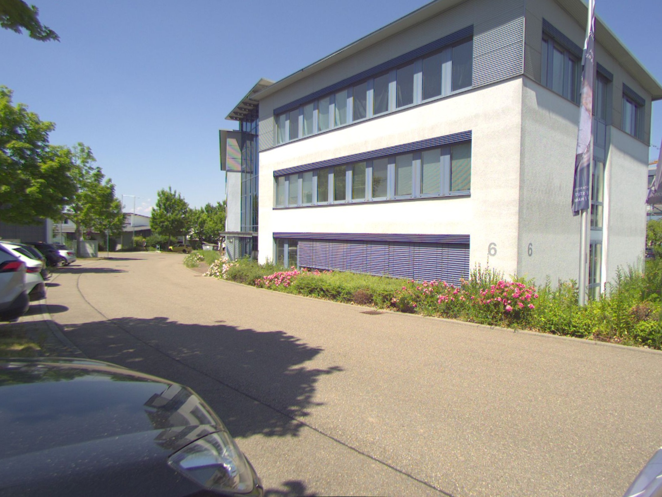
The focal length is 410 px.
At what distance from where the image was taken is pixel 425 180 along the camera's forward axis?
47.8 feet

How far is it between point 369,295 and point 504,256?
4320 millimetres

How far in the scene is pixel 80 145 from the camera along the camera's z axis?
3683cm

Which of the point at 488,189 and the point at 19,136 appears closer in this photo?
the point at 488,189

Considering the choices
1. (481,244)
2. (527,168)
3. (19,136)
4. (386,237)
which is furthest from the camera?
(19,136)

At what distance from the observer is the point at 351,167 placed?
1764 cm

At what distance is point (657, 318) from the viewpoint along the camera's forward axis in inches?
272

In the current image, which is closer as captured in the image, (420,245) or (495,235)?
(495,235)

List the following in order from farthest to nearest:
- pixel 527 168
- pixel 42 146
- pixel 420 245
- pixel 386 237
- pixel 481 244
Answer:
pixel 42 146 > pixel 386 237 > pixel 420 245 > pixel 481 244 > pixel 527 168

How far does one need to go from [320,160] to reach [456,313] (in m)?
11.7

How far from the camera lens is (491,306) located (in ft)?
27.7

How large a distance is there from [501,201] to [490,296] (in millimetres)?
4538

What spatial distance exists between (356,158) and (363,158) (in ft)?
1.05

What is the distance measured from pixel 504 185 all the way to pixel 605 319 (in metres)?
5.53

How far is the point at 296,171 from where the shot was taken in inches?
822

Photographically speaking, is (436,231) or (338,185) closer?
(436,231)

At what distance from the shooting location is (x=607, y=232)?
16.5m

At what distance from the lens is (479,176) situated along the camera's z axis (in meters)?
12.7

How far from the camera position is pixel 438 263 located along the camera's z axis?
14.1 m

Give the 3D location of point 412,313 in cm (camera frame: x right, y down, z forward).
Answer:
(194, 148, 965)

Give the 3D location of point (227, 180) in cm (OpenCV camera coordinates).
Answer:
(-769, -489, 3091)

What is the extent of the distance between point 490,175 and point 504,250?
2.24 metres

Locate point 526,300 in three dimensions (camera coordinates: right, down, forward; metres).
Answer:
(3.98, 1.02, 8.22)
